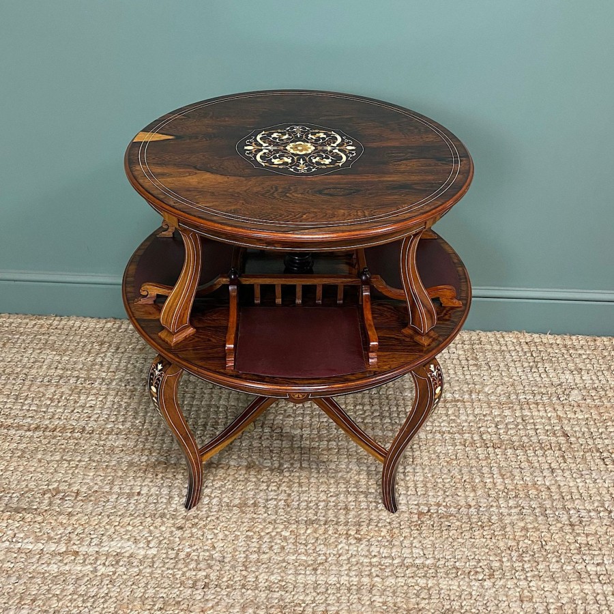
- Seen from the camera, which is farther off, the surface at 54,224 or the rosewood table seen at 297,257?
- The surface at 54,224
- Seen from the camera, which is farther off, the lower shelf tier or the surface at 481,144?
- The surface at 481,144
- Seen from the camera, which is farther off, the circular tabletop or the surface at 502,113?
- The surface at 502,113
- Straight-line distance, the lower shelf tier seen at 297,327 to the rosewood table seen at 297,257, in metres? Round it.
- Approx. 0.2 m
- Distance of the surface at 536,397 from camera < 6 m? Write 1 for yes and 0 for no.
- 1
- I'd like to know the distance between the surface at 536,397 and the circular tabletop seen at 300,169. Give it in metres. Round it.
- Approx. 1.1 m
- How far are the surface at 502,113 and the surface at 54,224 from each other, in metres? Round it.
- Approx. 1.3 m
